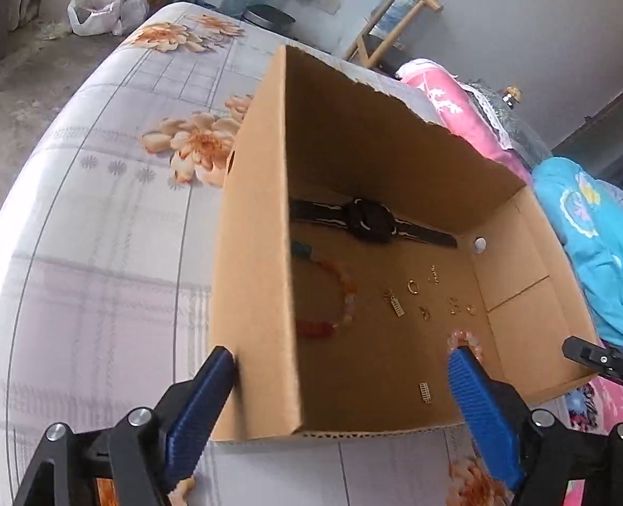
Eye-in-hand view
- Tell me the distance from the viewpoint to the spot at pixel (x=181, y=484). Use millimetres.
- 139 mm
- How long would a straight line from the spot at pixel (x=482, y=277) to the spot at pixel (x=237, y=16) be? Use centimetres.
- 176.3 cm
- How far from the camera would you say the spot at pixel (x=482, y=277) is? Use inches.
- 13.5 in
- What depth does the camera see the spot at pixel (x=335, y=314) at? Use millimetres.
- 246 mm
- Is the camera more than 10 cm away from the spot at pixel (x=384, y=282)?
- yes
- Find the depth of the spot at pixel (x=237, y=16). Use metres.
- 1.366 m
